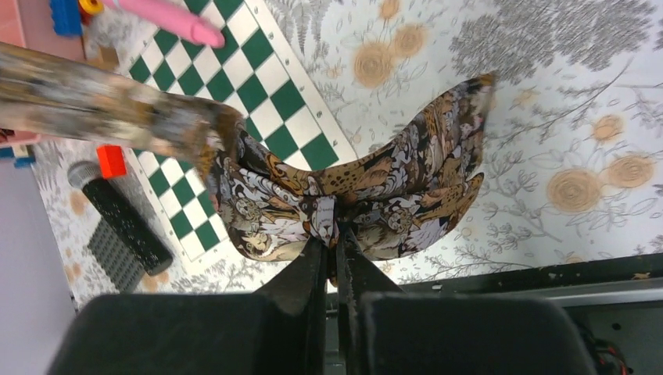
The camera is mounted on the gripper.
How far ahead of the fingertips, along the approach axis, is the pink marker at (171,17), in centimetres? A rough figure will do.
35 centimetres along the approach axis.
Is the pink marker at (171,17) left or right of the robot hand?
Pretty sure it's left.
